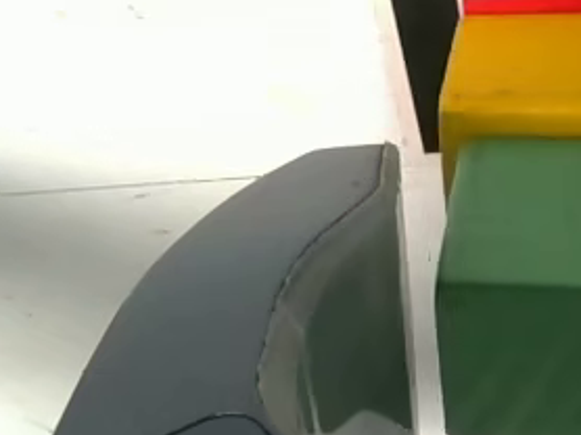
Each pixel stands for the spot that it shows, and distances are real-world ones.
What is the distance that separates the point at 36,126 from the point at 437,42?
141 millimetres

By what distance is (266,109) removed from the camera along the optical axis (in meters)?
0.26

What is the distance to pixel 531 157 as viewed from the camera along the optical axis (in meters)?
0.14

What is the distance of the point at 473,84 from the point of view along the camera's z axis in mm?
153

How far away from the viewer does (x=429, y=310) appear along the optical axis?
29.1 centimetres

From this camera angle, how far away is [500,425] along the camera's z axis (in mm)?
129

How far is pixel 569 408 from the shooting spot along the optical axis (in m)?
0.12

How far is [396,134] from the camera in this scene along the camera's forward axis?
249mm

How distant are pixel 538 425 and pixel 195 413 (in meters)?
0.07

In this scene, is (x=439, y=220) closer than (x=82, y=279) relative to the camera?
Yes

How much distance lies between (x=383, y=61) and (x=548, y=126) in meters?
0.10

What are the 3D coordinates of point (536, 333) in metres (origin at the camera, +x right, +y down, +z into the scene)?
(0.037, 0.017, 0.118)

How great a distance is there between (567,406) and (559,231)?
0.03 meters

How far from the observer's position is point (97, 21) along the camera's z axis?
25.4 centimetres

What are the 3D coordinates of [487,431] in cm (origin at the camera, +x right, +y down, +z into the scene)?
(3.3, 3.5, 13.1)

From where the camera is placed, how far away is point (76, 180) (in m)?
0.30

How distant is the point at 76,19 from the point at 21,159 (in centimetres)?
6.5

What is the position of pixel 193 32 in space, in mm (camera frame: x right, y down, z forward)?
(-28, -55, 247)

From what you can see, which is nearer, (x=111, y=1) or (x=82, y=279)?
(x=111, y=1)

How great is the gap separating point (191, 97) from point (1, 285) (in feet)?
0.45
